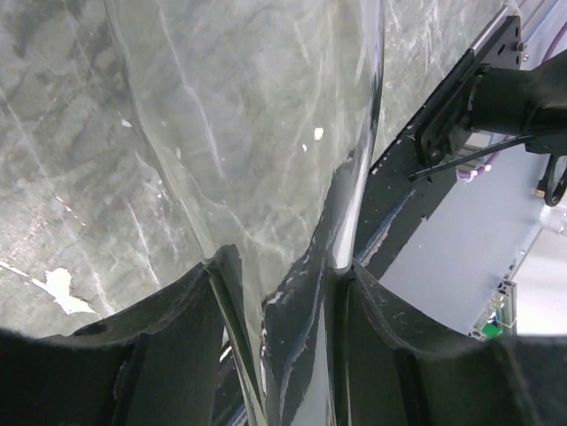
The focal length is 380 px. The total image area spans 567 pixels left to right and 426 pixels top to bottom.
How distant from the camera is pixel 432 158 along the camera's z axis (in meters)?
0.376

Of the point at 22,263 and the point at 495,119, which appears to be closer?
the point at 22,263

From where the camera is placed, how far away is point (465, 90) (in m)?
0.370

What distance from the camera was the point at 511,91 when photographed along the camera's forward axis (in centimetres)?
34.7

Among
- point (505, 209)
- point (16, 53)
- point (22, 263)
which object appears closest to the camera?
point (16, 53)

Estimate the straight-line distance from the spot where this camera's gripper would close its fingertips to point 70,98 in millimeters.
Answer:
121

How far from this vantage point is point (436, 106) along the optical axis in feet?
1.184

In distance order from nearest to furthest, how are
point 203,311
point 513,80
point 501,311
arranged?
point 203,311 → point 513,80 → point 501,311

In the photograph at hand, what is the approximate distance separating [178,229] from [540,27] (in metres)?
0.503

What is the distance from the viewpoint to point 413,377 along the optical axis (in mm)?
51

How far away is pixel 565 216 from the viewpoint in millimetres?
742

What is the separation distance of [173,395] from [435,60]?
1.161 feet

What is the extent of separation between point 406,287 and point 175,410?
1.319 feet

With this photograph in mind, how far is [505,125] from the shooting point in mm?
358

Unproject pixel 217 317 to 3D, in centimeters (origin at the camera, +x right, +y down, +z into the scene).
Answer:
(-2.0, 3.2, 12.0)

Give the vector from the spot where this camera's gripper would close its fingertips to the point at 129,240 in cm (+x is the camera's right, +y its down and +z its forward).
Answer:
(-8.5, -0.4, 6.3)

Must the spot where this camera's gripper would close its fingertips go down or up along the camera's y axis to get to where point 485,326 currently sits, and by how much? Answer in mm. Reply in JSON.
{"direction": "down", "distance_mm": 207}

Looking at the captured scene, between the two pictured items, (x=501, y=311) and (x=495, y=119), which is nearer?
(x=495, y=119)

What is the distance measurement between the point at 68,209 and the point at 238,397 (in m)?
0.209

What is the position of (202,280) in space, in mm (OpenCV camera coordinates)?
(-23, 19, 109)

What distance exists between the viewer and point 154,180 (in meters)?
0.211

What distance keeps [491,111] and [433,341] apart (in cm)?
36.4

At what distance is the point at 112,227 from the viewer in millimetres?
204

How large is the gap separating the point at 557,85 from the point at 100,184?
20.1cm

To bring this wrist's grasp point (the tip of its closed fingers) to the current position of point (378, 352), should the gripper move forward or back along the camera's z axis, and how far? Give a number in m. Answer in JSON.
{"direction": "back", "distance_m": 0.077}

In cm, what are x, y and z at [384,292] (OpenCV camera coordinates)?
(2.7, 2.1, 10.0)
